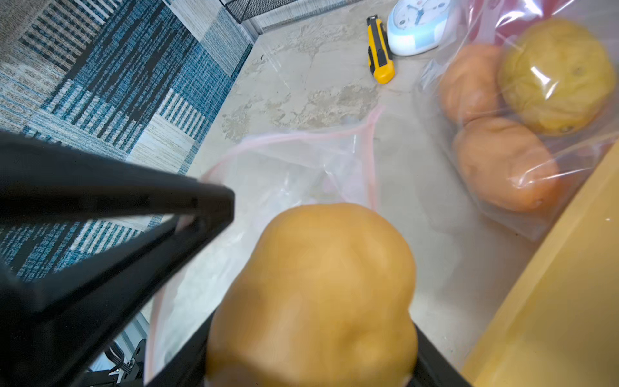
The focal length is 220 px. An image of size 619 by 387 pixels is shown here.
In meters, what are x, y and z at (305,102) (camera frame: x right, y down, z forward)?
(0.000, -0.163, 0.425)

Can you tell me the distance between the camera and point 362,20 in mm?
439

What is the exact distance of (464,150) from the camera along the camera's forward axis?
0.680 ft

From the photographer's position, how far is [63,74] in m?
0.398

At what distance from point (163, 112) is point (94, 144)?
0.152 m

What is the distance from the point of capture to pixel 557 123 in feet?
0.557

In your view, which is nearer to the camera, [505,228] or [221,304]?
[221,304]

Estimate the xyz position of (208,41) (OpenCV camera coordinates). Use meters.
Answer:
(-0.262, -0.379, 0.585)

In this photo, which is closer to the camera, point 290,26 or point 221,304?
point 221,304

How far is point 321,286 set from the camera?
0.061m

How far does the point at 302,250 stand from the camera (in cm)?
6.7

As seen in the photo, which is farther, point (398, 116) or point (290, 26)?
point (290, 26)

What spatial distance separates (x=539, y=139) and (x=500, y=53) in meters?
0.102

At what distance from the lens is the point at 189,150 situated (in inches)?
23.50

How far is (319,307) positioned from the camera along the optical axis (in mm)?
59

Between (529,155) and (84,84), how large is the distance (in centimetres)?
67.5

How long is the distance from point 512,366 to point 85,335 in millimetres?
267

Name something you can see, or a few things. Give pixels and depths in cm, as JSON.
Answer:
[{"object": "tan potato", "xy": [321, 284], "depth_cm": 6.1}]
